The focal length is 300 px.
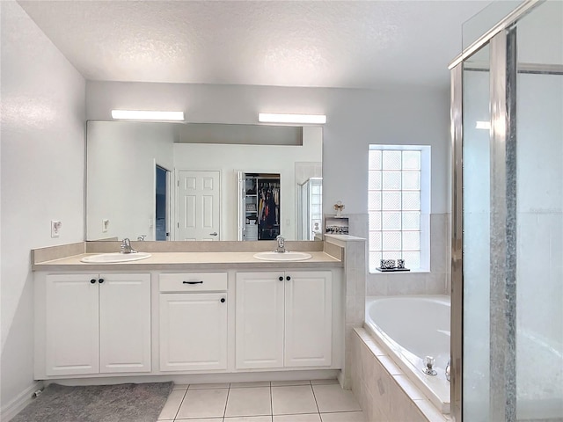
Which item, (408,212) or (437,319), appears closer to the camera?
(437,319)

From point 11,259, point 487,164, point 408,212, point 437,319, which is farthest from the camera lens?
point 408,212

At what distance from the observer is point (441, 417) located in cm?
117

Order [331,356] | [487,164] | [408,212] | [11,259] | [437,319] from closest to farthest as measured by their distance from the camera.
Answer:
[487,164], [11,259], [331,356], [437,319], [408,212]

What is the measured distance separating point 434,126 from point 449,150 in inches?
10.6

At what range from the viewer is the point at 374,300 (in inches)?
103

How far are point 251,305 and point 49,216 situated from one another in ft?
5.05

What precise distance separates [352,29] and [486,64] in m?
1.11

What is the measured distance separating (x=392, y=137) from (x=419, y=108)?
0.37 meters

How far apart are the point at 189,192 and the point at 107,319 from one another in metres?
1.15

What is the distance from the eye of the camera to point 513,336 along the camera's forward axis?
0.94m

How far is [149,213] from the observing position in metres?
2.67

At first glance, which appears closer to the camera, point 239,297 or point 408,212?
point 239,297

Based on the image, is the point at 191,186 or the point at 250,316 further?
the point at 191,186

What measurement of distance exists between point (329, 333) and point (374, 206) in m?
1.35

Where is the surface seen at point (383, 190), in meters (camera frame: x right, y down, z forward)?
(1.01, -0.20, 2.97)

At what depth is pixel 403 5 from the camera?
66.1 inches

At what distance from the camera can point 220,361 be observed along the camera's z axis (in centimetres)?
210

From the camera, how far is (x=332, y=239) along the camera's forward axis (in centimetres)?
247

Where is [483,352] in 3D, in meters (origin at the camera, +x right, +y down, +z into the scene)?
(0.68, 0.48, 1.02)

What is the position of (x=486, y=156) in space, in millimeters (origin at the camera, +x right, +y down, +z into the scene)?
(687, -185, 1018)

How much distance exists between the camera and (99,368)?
2043mm

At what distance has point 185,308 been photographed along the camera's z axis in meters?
2.09
